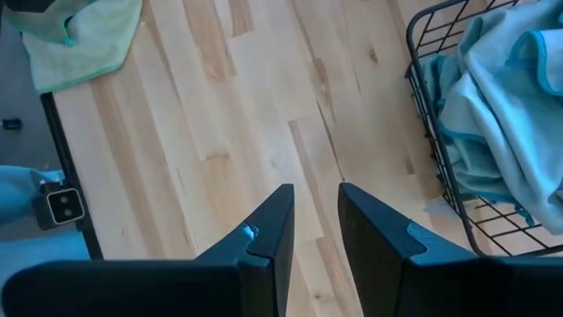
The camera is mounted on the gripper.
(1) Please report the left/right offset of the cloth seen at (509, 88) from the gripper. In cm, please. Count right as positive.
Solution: 17.7
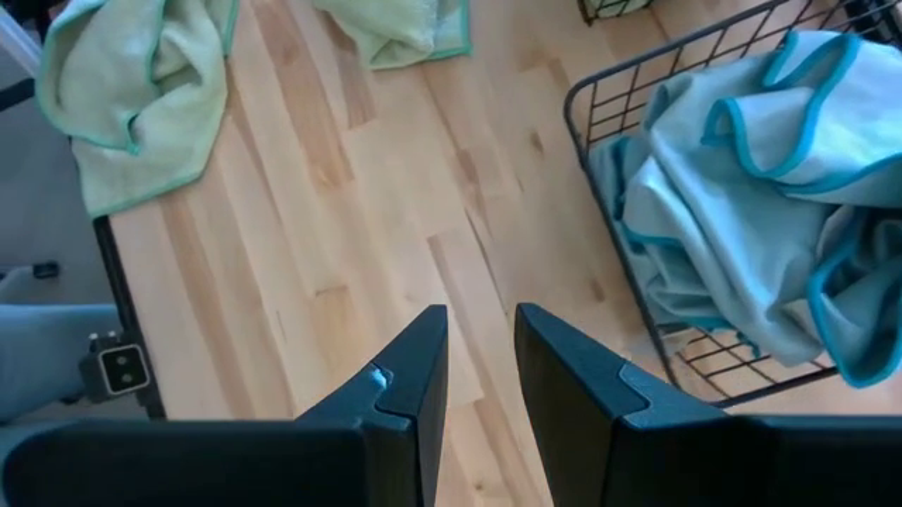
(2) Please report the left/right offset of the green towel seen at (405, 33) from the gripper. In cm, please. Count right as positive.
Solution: -4.9
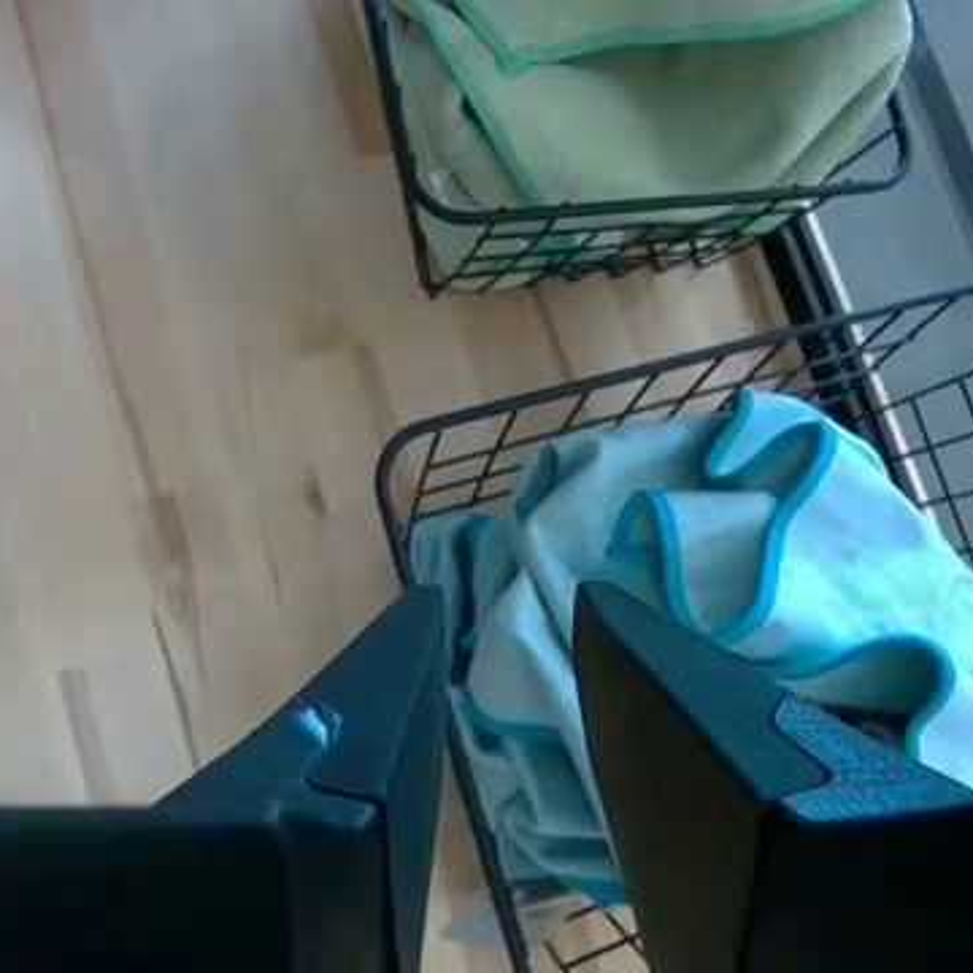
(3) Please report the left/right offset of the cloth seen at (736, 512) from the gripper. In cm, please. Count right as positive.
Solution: 9.4
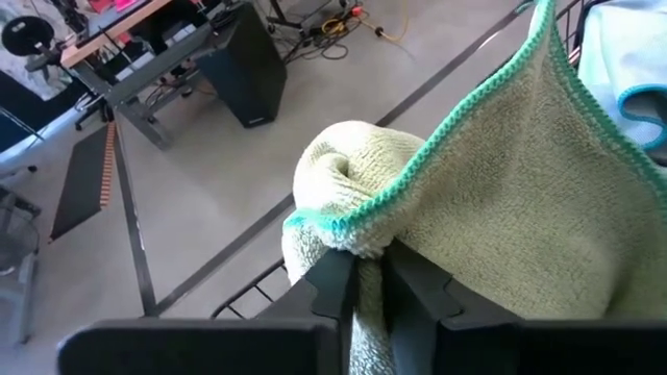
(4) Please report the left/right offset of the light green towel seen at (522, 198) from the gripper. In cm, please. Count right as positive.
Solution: 6.4
